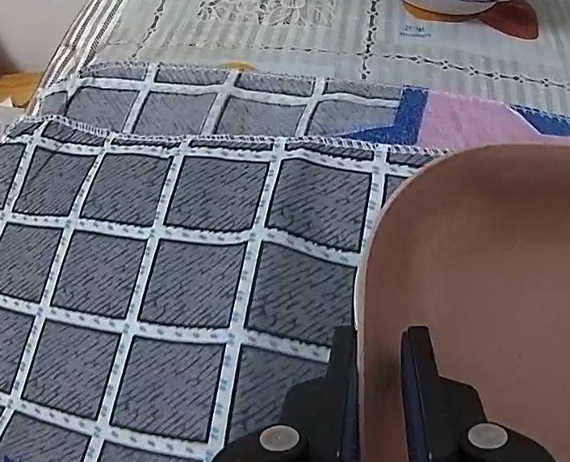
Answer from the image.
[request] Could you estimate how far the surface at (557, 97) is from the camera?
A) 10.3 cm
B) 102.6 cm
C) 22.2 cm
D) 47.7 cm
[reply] C)
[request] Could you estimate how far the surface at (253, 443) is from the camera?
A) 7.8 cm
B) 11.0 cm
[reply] A)
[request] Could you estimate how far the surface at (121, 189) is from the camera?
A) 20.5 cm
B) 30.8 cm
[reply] A)
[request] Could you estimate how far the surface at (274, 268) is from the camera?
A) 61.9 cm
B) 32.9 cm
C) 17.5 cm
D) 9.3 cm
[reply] C)
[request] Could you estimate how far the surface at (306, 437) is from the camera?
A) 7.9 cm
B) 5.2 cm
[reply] A)
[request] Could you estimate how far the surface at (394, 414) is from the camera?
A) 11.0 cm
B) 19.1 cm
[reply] A)
